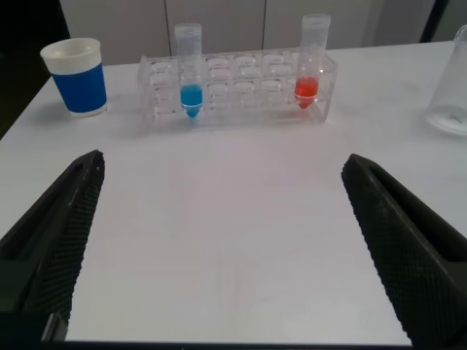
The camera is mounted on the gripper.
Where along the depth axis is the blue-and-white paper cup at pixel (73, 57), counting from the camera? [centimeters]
The camera is 39.3 cm from the blue-and-white paper cup at pixel (73, 57).

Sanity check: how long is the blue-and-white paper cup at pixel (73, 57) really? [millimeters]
About 107 mm.

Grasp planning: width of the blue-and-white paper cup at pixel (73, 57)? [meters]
Maybe 0.064 m.

